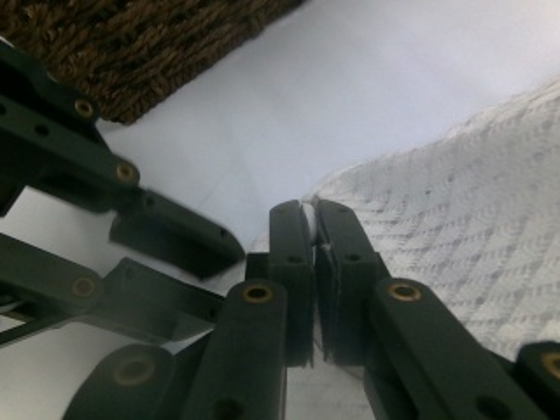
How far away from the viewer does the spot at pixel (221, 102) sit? 17.9 cm
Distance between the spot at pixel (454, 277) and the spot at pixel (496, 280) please 1.0 cm
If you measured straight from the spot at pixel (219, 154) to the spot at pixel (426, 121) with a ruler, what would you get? 8.6 cm
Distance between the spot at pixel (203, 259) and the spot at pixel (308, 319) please 6.4 cm
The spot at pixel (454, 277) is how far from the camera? 10.7 cm
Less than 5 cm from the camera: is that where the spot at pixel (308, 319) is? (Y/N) N
